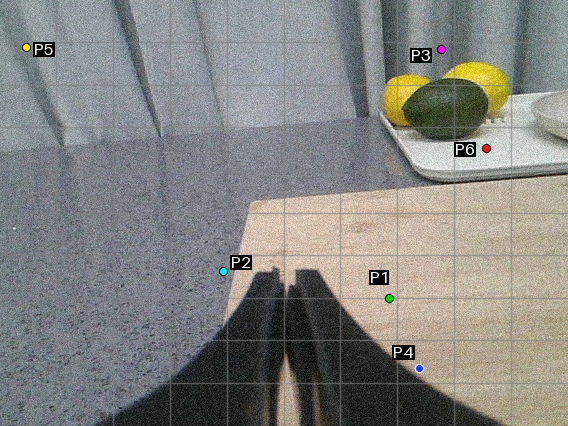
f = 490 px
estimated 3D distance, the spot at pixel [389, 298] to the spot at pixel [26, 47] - 24 inches
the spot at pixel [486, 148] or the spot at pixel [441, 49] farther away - the spot at pixel [441, 49]
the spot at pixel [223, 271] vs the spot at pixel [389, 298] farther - the spot at pixel [223, 271]
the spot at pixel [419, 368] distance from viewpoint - 8 inches
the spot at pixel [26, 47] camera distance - 25 inches
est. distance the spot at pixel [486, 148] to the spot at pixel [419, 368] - 14 inches
